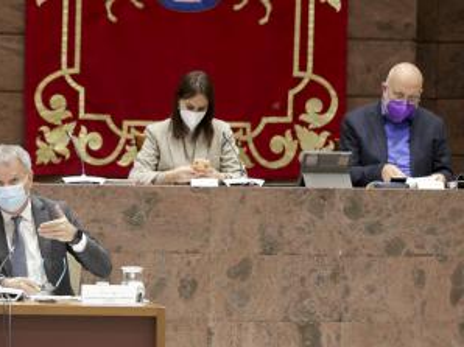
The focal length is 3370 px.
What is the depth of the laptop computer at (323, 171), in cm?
1446.1
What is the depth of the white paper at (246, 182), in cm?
1432.8
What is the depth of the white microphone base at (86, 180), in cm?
1423.4
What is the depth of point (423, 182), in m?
14.531
